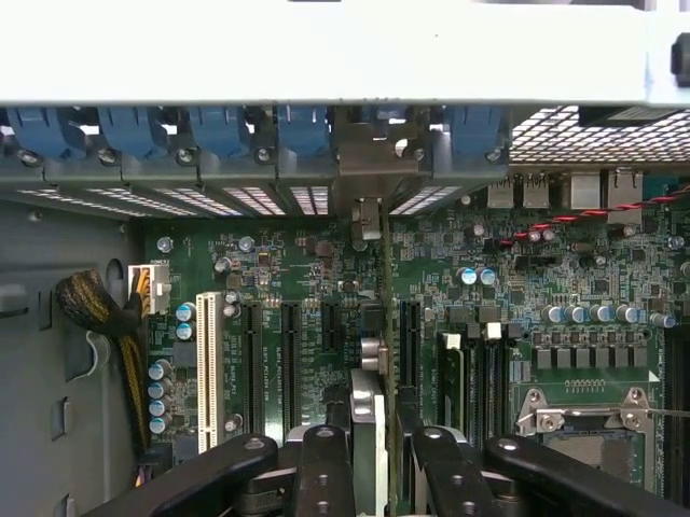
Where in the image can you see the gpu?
[370, 415]

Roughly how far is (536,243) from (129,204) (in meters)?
0.191

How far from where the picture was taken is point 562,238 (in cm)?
22.3

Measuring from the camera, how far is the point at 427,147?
11.3 centimetres

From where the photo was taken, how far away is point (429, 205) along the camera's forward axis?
17.2 cm

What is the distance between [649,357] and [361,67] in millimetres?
240

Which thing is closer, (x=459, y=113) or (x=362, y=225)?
(x=459, y=113)

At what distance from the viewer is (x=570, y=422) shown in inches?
8.80

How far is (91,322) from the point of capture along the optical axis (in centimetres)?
15.2

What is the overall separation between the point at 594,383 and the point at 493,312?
0.228 feet

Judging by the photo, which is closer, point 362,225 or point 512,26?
point 512,26

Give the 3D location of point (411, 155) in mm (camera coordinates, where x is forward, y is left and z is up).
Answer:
(114, -18, 29)

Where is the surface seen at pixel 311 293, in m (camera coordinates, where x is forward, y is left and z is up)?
(0.221, 0.017, -0.015)

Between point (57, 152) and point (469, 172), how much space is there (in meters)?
0.103

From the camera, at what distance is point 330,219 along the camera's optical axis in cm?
22.0

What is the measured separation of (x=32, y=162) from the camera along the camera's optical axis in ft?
0.358

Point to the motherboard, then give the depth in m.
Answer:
(279, 269), 0.220 m

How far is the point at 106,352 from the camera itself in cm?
17.8

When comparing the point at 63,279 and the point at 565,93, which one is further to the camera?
the point at 63,279
